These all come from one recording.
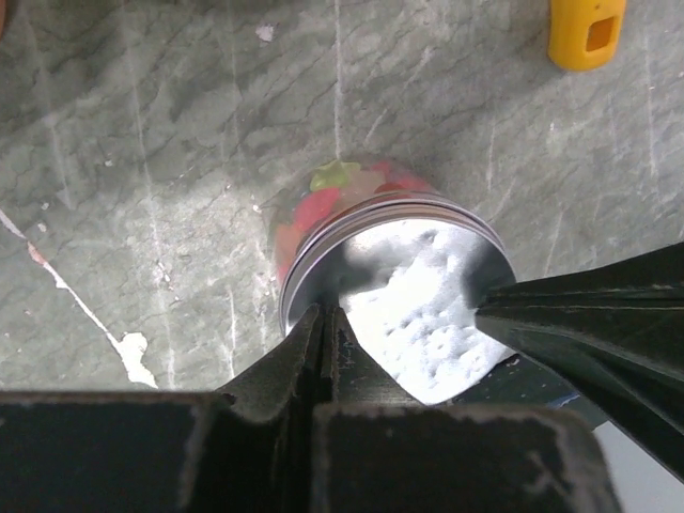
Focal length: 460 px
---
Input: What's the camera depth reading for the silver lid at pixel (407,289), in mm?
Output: 152 millimeters
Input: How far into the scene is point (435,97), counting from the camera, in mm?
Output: 199 millimeters
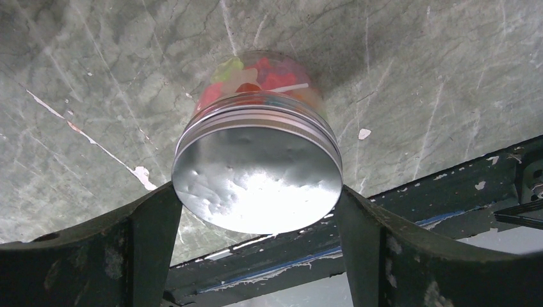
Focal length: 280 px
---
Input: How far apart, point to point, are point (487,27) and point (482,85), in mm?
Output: 39 millimeters
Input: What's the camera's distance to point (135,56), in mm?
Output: 160 millimeters
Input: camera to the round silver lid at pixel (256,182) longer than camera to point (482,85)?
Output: no
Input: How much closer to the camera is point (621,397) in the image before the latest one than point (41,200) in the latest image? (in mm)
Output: 115 millimeters
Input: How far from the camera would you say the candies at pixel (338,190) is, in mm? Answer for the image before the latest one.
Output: 171 millimeters
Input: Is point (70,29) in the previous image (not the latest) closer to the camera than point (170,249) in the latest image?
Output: no
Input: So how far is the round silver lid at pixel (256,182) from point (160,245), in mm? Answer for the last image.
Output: 49 millimeters
